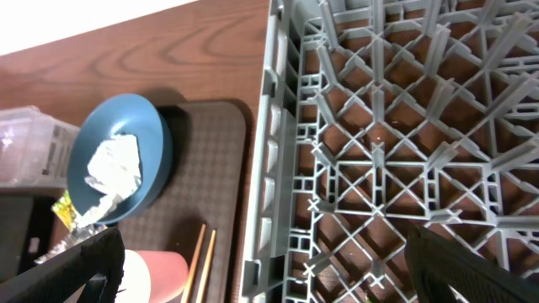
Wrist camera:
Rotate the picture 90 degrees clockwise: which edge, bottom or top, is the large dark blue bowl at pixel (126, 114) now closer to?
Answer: top
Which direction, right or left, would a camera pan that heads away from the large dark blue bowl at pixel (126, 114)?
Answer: right
